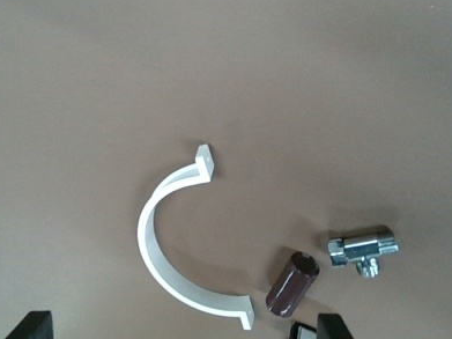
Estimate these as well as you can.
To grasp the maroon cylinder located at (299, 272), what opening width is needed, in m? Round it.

0.03 metres

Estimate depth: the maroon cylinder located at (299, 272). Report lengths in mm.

408 millimetres

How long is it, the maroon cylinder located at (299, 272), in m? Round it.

0.07 metres

